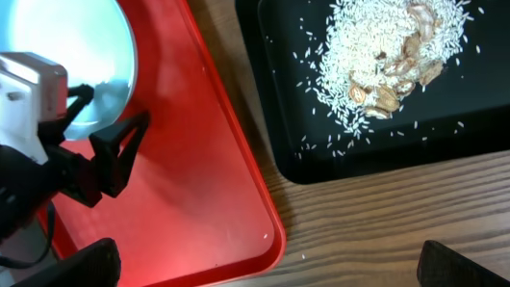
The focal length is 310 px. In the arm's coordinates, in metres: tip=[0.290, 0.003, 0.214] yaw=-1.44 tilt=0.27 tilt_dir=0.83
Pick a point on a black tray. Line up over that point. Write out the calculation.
Black tray: at (507, 92)
Spot straight below the gripper: (309, 127)
Error right in the picture ≈ 0.166 m
Error up in the picture ≈ 0.037 m
Picture right, in the arm's axes = (cos(yaw), sin(yaw)) = (cos(-1.44), sin(-1.44)) = (0.130, -0.991)
Picture up, in the arm's axes = (-sin(yaw), cos(yaw)) = (0.991, 0.130)
Move = error right * picture right + error up * picture up = 0.166 * (0.130, -0.991) + 0.037 * (0.991, 0.130) = (0.058, -0.160) m
Target = tip + move = (0.290, 0.003) + (0.058, -0.160) = (0.348, -0.157) m
Length of the move = sqrt(0.058^2 + (-0.160)^2) = 0.170 m
Lined up to begin with (within 0.02 m)? 0.170 >= 0.02, so no
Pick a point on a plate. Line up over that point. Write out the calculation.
Plate: at (54, 15)
Spot straight below the gripper: (309, 127)
Error right in the picture ≈ -0.275 m
Error up in the picture ≈ 0.111 m
Picture right, in the arm's axes = (cos(yaw), sin(yaw)) = (cos(-1.44), sin(-1.44)) = (0.130, -0.991)
Picture up, in the arm's axes = (-sin(yaw), cos(yaw)) = (0.991, 0.130)
Move = error right * picture right + error up * picture up = -0.275 * (0.130, -0.991) + 0.111 * (0.991, 0.130) = (0.074, 0.287) m
Target = tip + move = (0.290, 0.003) + (0.074, 0.287) = (0.364, 0.290) m
Length of the move = sqrt(0.074^2 + 0.287^2) = 0.296 m
Lined up to begin with (within 0.02 m)? 0.296 >= 0.02, so no
